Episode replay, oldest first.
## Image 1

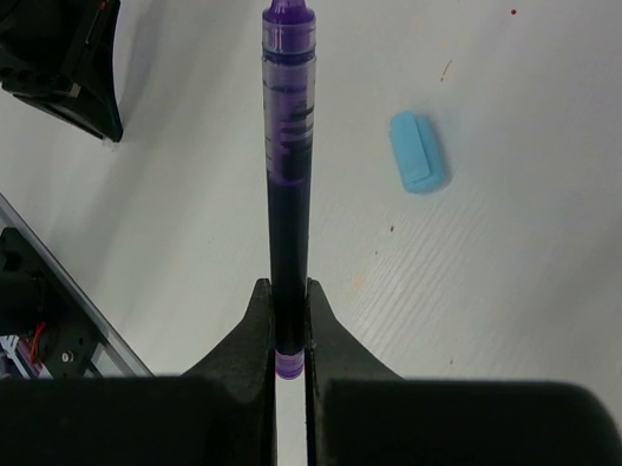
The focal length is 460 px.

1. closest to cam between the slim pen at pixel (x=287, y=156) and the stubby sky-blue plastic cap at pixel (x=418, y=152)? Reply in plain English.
In this photo, of the slim pen at pixel (x=287, y=156) and the stubby sky-blue plastic cap at pixel (x=418, y=152), the one closer to the camera is the slim pen.
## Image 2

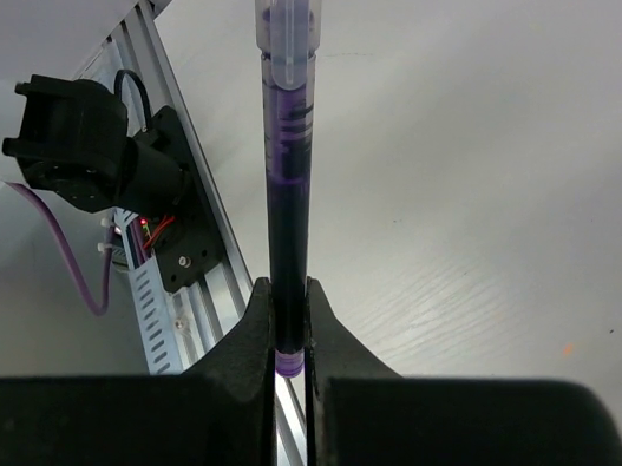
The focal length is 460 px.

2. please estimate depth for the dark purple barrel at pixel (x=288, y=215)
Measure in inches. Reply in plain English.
Seen from the camera, the dark purple barrel at pixel (x=288, y=215) lies at a depth of 4.0 inches.
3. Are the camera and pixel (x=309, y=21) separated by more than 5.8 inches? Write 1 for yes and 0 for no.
0
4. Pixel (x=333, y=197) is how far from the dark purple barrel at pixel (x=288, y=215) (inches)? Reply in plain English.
Straight-line distance, the dark purple barrel at pixel (x=288, y=215) to pixel (x=333, y=197): 9.8 inches.
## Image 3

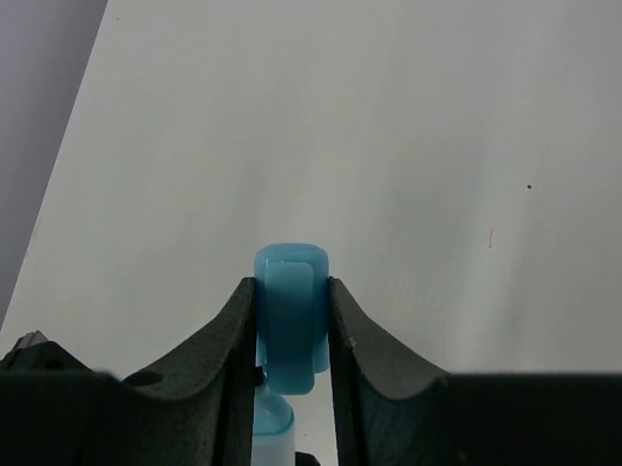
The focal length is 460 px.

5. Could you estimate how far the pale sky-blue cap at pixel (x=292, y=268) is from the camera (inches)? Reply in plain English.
From where the picture was taken, the pale sky-blue cap at pixel (x=292, y=268) is about 5.3 inches away.
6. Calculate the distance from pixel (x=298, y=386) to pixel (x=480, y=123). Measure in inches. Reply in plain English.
Pixel (x=480, y=123) lies at a distance from pixel (x=298, y=386) of about 11.1 inches.
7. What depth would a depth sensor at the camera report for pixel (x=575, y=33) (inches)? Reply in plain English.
The estimated depth of pixel (x=575, y=33) from the camera is 13.4 inches.
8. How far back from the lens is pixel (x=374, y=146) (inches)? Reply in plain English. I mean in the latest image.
The z-distance from the camera to pixel (x=374, y=146) is 15.3 inches.
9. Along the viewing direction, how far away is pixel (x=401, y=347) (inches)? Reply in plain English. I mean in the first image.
The estimated depth of pixel (x=401, y=347) from the camera is 10.7 inches.
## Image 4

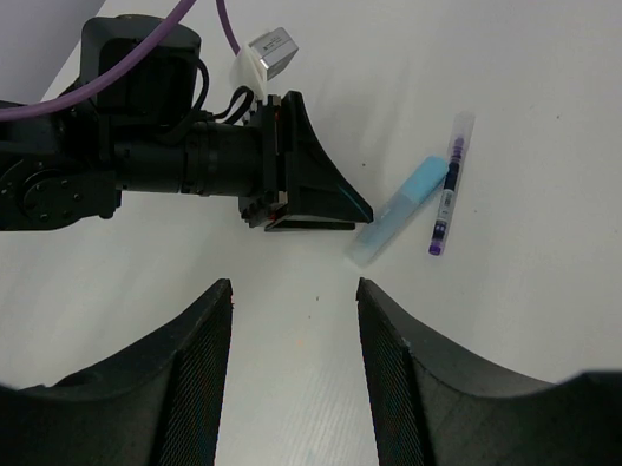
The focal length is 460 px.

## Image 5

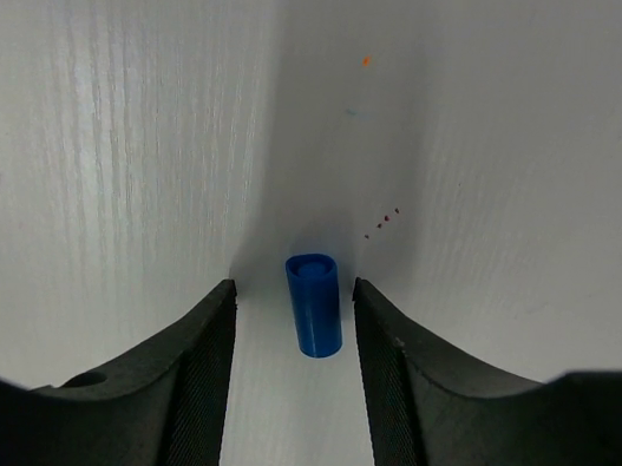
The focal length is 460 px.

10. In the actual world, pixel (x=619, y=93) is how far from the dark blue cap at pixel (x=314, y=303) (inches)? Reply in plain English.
Pixel (x=619, y=93) and the dark blue cap at pixel (x=314, y=303) are 4.2 inches apart.
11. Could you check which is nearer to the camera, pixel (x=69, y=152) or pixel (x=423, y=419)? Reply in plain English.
Checking pixel (x=69, y=152) against pixel (x=423, y=419), the one with less depth is pixel (x=423, y=419).
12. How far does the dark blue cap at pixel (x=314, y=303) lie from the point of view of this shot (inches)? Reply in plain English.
The photo places the dark blue cap at pixel (x=314, y=303) at a depth of 5.6 inches.
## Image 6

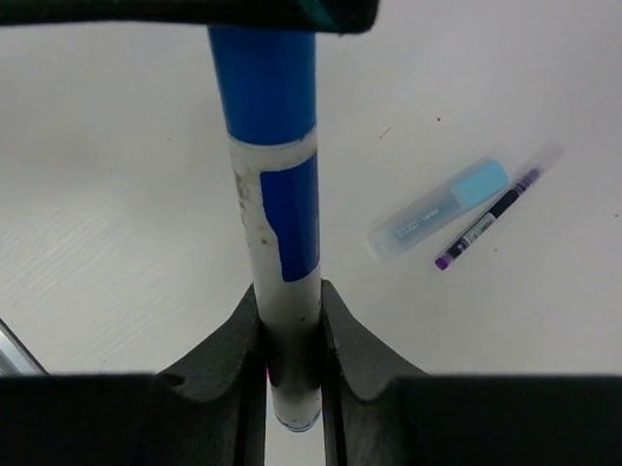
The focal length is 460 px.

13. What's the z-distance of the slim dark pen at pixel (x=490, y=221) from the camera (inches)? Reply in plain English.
In camera coordinates, the slim dark pen at pixel (x=490, y=221) has a depth of 14.2 inches.
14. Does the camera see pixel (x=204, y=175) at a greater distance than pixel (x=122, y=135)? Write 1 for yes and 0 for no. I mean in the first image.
0
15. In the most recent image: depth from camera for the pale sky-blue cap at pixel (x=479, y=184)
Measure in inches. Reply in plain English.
Relative to the camera, the pale sky-blue cap at pixel (x=479, y=184) sits at a depth of 13.9 inches.
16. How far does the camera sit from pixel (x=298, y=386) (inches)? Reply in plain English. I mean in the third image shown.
Along the camera's viewing axis, pixel (x=298, y=386) is 5.7 inches out.
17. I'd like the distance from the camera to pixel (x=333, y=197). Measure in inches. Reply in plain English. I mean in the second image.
Measured from the camera, pixel (x=333, y=197) is 13.7 inches away.
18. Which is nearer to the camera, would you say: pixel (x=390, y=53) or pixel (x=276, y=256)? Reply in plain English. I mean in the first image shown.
In the comparison between pixel (x=390, y=53) and pixel (x=276, y=256), the closer to the camera is pixel (x=276, y=256).
